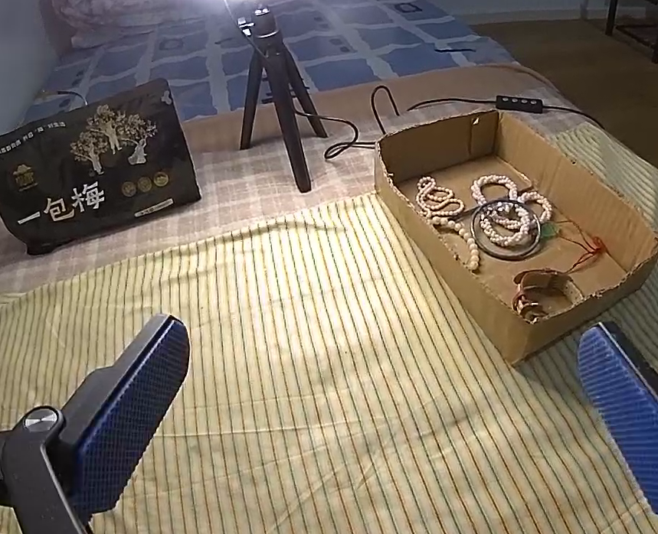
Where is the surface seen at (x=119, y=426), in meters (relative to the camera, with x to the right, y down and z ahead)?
(-0.041, 0.032, 0.082)

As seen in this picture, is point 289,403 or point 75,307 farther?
point 75,307

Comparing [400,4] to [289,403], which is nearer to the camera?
[289,403]

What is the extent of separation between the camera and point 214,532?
0.934ft

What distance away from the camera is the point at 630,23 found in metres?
1.759

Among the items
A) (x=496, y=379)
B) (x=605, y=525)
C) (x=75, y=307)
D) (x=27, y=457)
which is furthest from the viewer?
(x=75, y=307)

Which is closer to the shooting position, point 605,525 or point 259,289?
point 605,525

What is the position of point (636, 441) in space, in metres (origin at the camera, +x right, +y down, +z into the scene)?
(0.061, 0.039, 0.078)

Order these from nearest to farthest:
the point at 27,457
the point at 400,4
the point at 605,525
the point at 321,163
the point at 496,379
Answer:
1. the point at 27,457
2. the point at 605,525
3. the point at 496,379
4. the point at 321,163
5. the point at 400,4

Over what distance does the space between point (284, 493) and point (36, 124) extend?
41.3 cm

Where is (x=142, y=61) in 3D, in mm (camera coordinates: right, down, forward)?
(-423, -431, 911)

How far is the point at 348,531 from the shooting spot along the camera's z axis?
0.280 meters

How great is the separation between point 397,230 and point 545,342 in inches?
7.49

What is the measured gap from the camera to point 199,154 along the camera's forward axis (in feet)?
1.961

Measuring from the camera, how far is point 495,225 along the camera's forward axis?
45.1 cm

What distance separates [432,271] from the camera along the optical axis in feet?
1.395

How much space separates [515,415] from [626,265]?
0.621 ft

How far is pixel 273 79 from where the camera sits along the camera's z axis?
1.587 ft

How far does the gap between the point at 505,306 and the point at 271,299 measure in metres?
0.203

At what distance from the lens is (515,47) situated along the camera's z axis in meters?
1.613

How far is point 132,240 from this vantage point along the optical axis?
492 mm

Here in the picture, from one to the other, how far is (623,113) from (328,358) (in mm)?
1364

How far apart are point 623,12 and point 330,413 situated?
2489 mm
